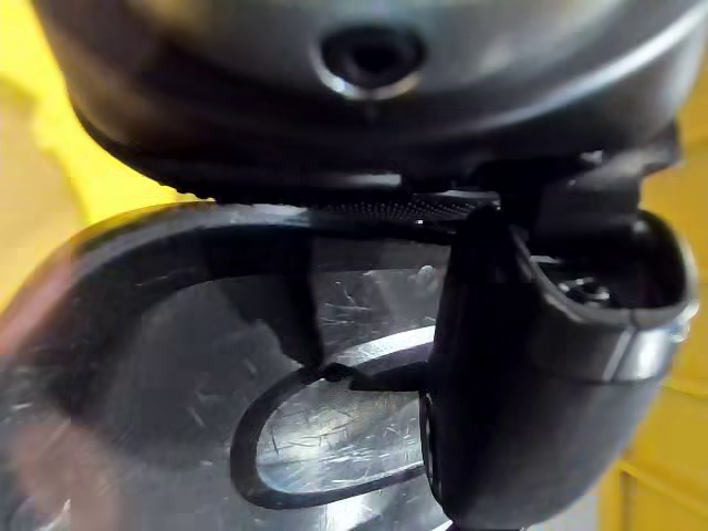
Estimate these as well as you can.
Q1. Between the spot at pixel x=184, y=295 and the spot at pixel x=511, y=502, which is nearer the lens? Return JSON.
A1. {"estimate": "spot at pixel x=511, y=502"}

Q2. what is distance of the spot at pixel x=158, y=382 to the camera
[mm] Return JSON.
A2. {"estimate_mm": 104}

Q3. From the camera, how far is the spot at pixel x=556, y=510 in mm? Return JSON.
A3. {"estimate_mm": 77}

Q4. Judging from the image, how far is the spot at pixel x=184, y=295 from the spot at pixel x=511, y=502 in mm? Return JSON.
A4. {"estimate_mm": 102}

